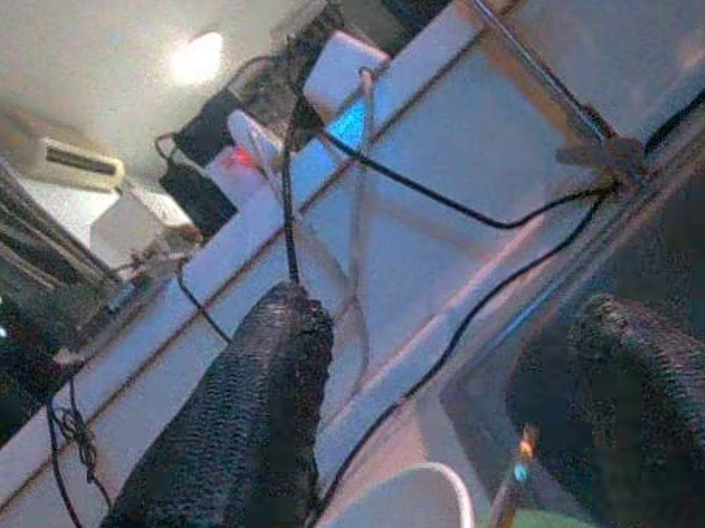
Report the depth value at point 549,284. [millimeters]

Roughly 528 millimetres

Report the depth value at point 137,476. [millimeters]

Roughly 67 millimetres

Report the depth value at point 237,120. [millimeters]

Roughly 589 millimetres

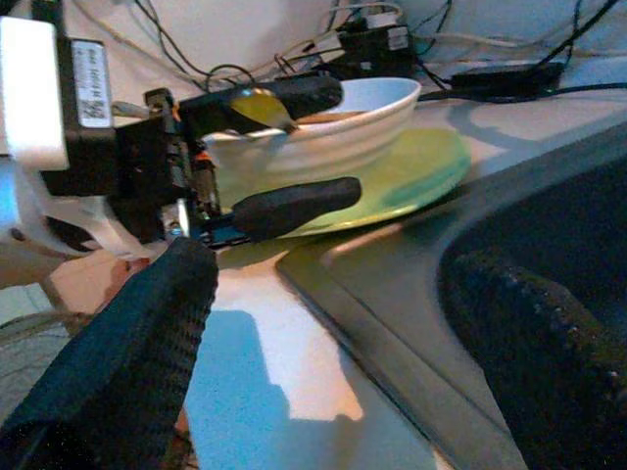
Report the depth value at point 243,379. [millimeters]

Roughly 161 millimetres

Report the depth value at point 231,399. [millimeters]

Roughly 153 millimetres

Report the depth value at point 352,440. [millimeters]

Roughly 128 millimetres

